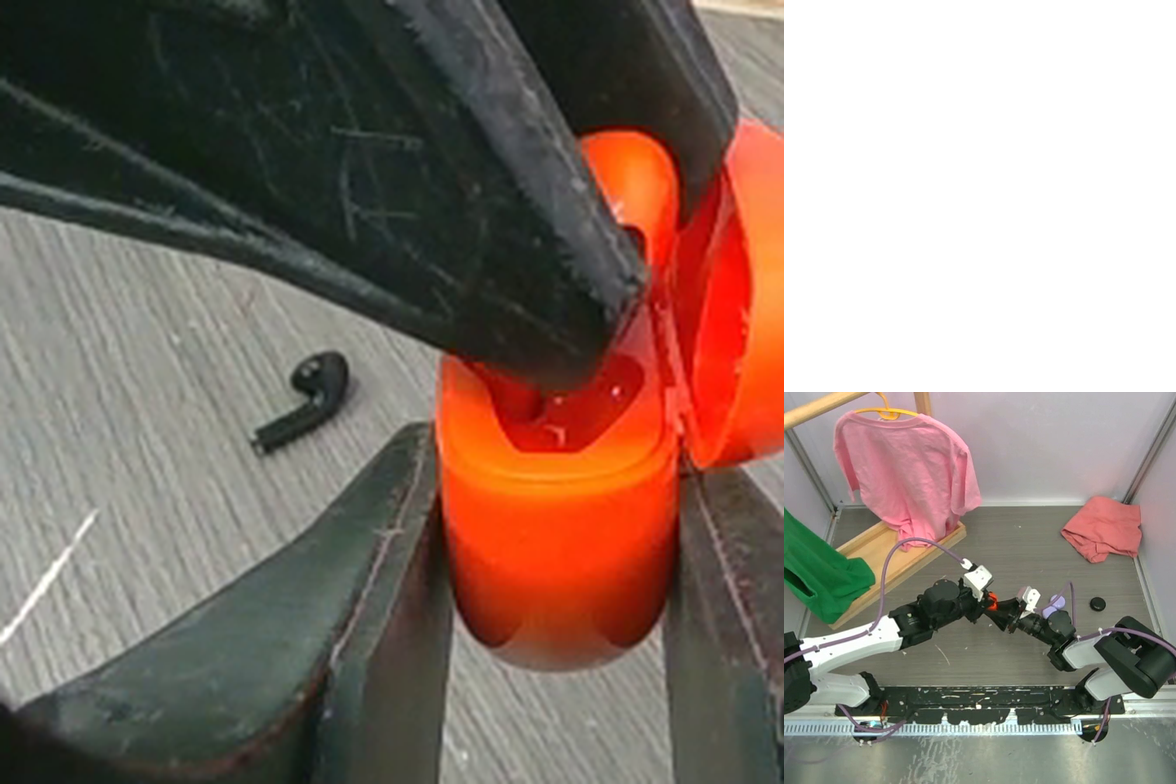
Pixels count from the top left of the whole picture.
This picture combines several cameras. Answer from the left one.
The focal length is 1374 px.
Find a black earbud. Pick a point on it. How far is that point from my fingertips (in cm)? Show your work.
Where the fingertips would meet: at (557, 459), depth ≈ 14.9 cm
Black earbud: at (318, 399), depth ≈ 34.6 cm
Ahead = object depth - fingertip depth = 34.6 - 14.9 = 19.7 cm
Right of the fingertips ≈ -6.3 cm
Down from the fingertips ≈ 0.8 cm
Total distance = √(ahead² + right² + down²) = √(19.7² + (-6.3)² + 0.8²) = 20.7 cm
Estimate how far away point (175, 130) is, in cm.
10.5
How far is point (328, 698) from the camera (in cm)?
8.0
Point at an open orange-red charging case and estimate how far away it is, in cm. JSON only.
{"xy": [566, 541], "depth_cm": 10.9}
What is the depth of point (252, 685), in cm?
8.0
